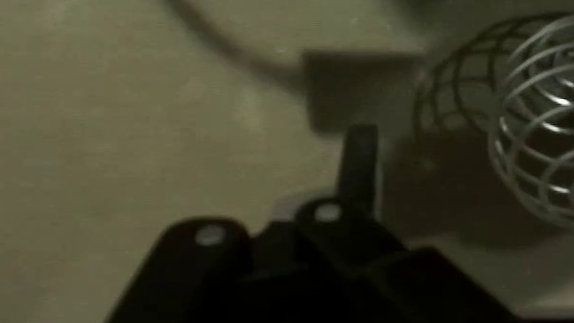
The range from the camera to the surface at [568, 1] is 17 centimeters.
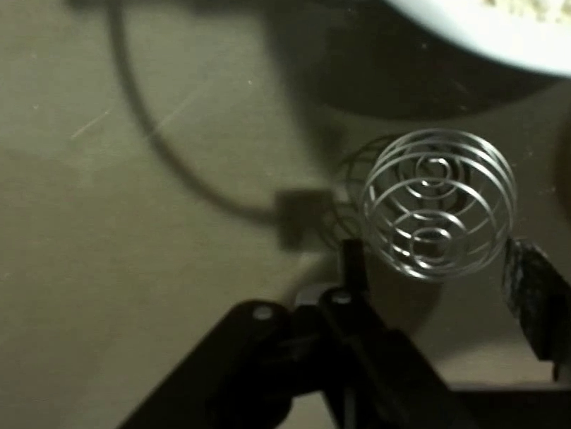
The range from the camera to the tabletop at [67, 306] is 28 centimeters.
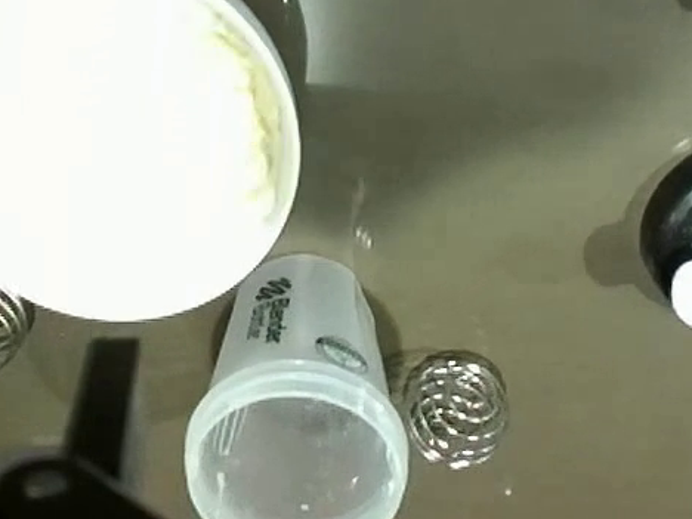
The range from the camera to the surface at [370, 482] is 45 centimeters.
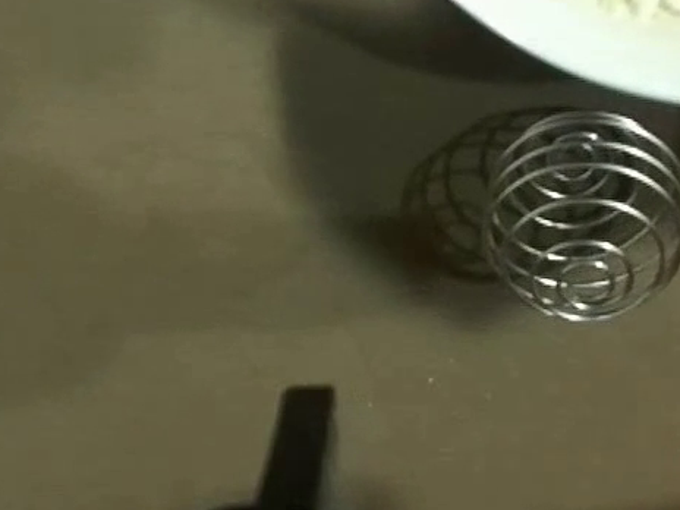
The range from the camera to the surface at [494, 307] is 33 centimeters.
